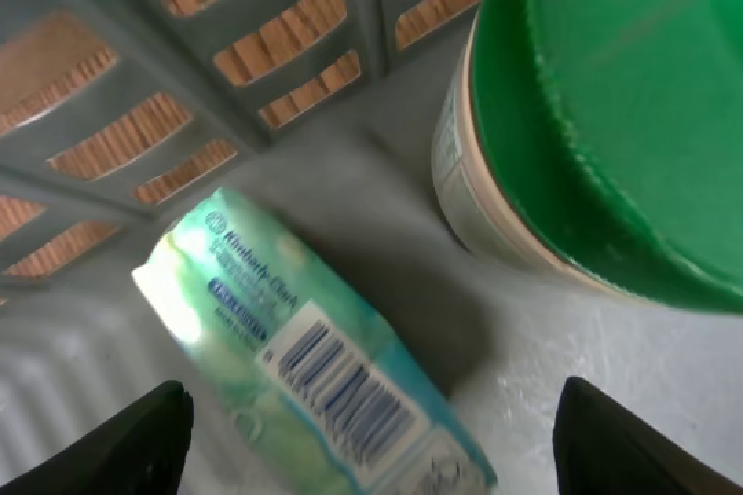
[request] What width must the gripper clear to close on the white label at column 372, row 421?
[reply] 1.4 centimeters
[request] Report the longest visible dimension of the white label at column 372, row 421.
[reply] 3.2 centimeters
[request] Tell me how far into the scene the white label at column 372, row 421 sits, measured from the camera.
[reply] 8.1 centimeters
